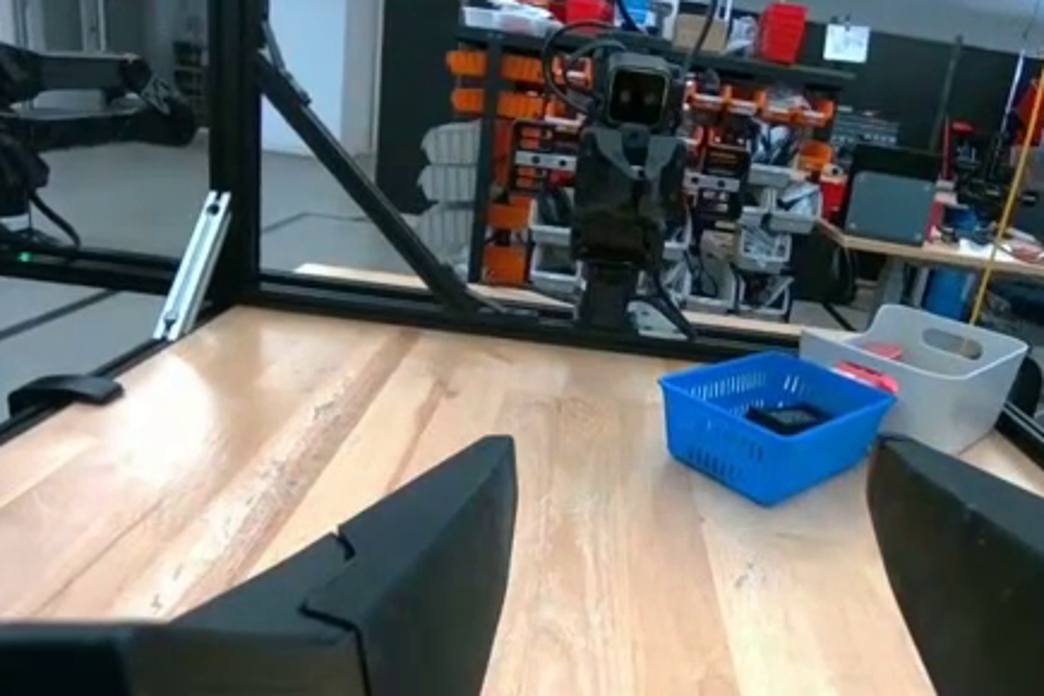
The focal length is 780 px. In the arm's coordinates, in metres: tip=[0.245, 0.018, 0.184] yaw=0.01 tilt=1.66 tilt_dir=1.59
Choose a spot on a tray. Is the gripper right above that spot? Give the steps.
Tray: at (738, 447)
Spot straight below the gripper: below the image
Offset right in the image ≈ 0.087 m
Offset up in the image ≈ 0.368 m
Image right, in the arm's axes = (cos(yaw), sin(yaw)) = (cos(0.01), sin(0.01)) = (1.000, 0.010)
Image up, in the arm's axes = (-sin(yaw), cos(yaw)) = (-0.010, 1.000)
Move = offset right × image right + offset up × image up = 0.087 × (1.000, 0.010) + 0.368 × (-0.010, 1.000) = (0.083, 0.369) m
New position = tip + move = (0.245, 0.018) + (0.083, 0.369) = (0.328, 0.387) m
Distance to move = √(0.083² + 0.369²) = 0.378 m
Lined up (within 0.02 m)? 0.378 ≥ 0.02, so no
